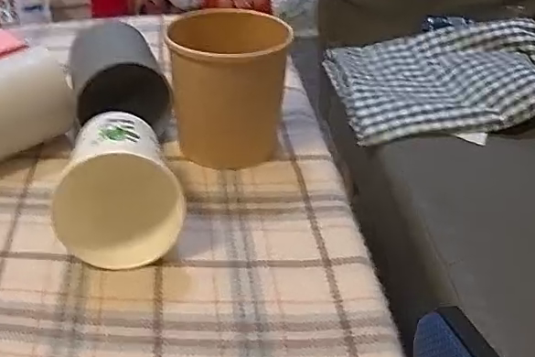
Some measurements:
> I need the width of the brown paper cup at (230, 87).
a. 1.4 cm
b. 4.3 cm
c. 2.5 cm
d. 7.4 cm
d.
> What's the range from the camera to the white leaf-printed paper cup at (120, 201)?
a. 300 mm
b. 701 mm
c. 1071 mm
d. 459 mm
a.
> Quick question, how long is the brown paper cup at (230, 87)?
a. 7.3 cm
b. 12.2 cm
b.
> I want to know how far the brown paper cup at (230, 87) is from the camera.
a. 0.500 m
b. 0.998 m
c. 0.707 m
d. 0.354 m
d.
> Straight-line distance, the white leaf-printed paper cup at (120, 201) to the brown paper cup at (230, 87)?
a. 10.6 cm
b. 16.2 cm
a.
